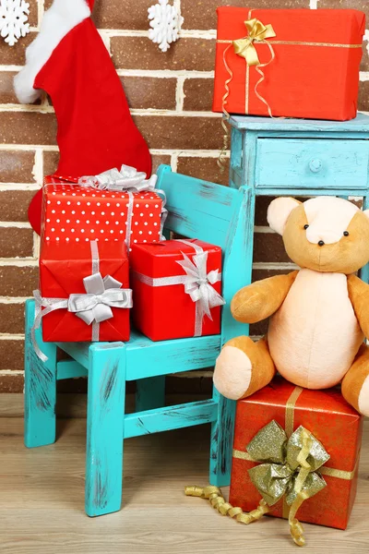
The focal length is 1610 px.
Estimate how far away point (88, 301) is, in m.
2.73
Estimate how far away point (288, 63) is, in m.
2.85
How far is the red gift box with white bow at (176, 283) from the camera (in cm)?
278.1
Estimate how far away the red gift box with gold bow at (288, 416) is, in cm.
274.7
